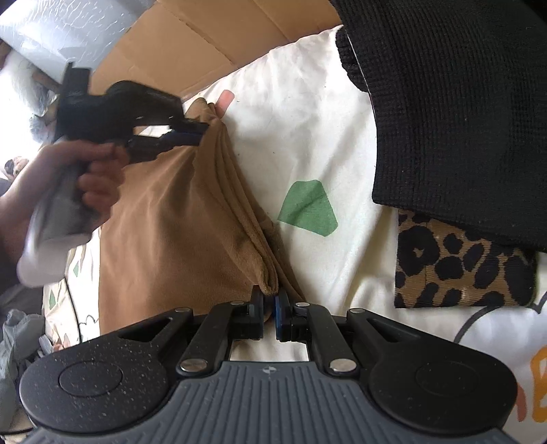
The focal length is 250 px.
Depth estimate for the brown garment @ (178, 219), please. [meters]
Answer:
About 0.235 m.
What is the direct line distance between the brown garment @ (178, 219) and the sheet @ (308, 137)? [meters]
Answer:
About 0.144 m.
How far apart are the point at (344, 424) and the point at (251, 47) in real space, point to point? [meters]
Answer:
About 0.472 m.
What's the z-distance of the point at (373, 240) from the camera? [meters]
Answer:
About 0.151 m.
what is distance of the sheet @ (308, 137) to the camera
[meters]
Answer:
About 0.219 m.
